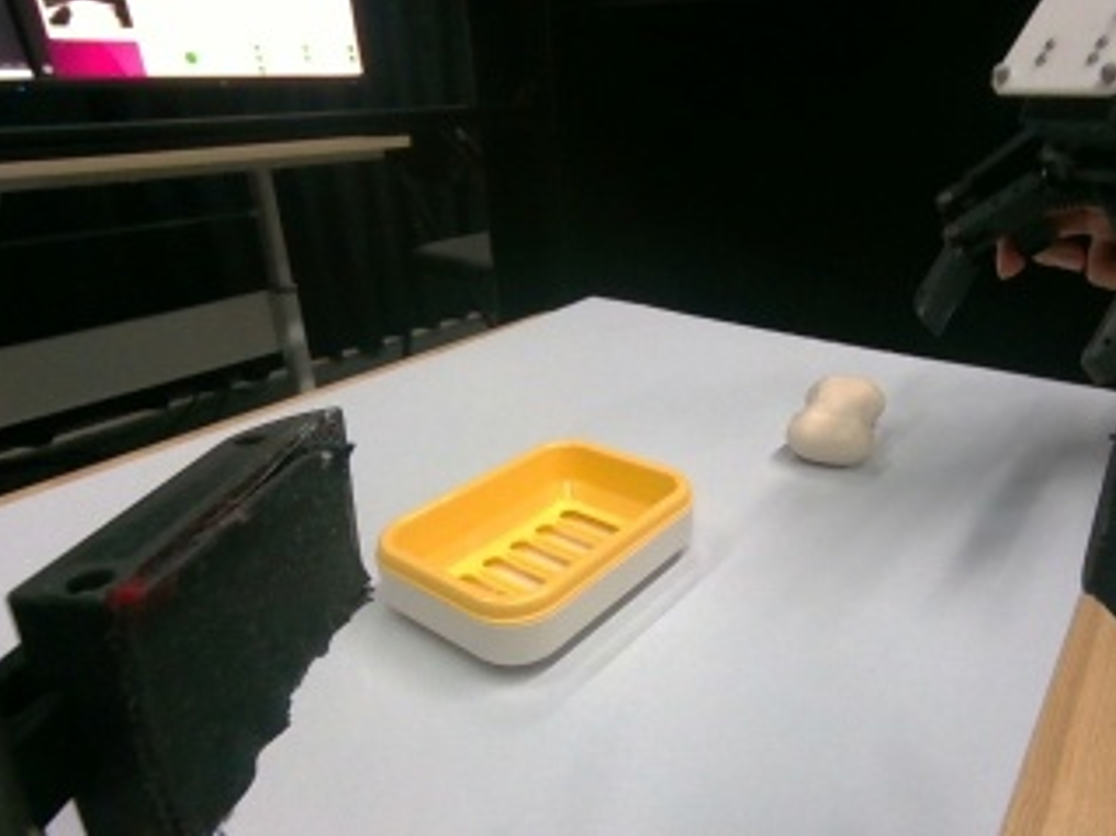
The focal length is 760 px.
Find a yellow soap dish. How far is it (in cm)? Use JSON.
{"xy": [537, 540], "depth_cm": 36.7}
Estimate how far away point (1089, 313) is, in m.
0.628
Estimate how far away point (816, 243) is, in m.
0.930
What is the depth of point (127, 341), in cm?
167.7
